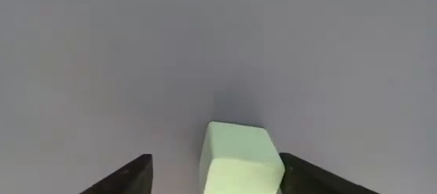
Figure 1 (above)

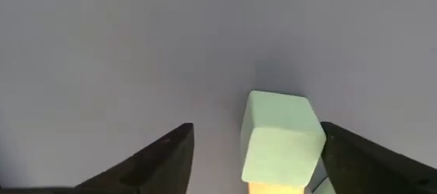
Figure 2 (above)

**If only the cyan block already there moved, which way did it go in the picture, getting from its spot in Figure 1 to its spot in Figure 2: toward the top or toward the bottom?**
toward the top

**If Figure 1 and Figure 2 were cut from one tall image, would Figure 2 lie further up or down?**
down

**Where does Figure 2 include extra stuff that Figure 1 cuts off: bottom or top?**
bottom

